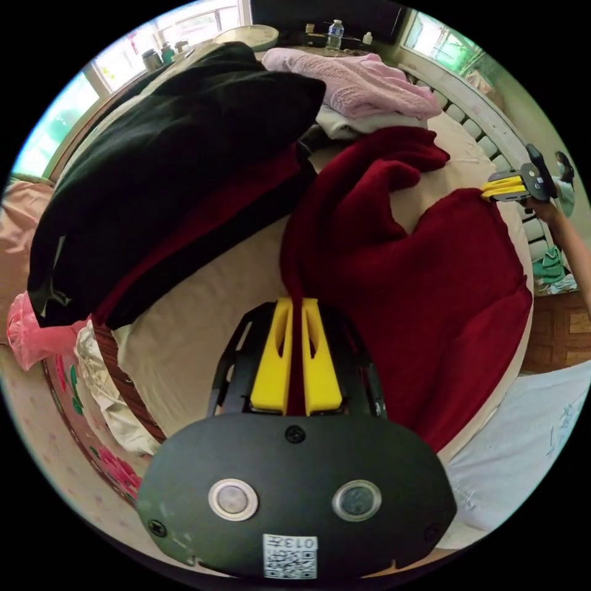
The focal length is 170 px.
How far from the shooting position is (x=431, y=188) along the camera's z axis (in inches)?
7.61
